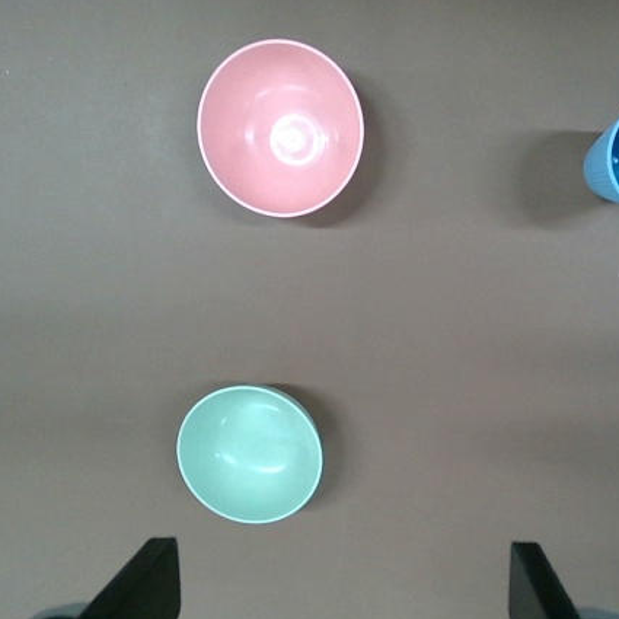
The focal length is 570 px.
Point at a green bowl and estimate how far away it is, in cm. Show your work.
Pixel: (248, 444)
Edges: (176, 454), (321, 454)
Size in pixels = 321 − 176 = 145 px
Physical size ≈ 13.4 cm
Depth = focal length × physical size / size in pixels = 570 × 13.4 / 145 = 52.7 cm
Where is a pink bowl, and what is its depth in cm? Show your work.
Pixel: (281, 117)
Edges: (219, 67), (341, 189)
Size in pixels = √((341 − 219)² + (189 − 67)²) = 173 px
Physical size ≈ 13.4 cm
Depth = focal length × physical size / size in pixels = 570 × 13.4 / 173 = 44.2 cm
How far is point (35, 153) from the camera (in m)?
0.517
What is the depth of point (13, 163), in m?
0.520
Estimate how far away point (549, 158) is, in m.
0.494
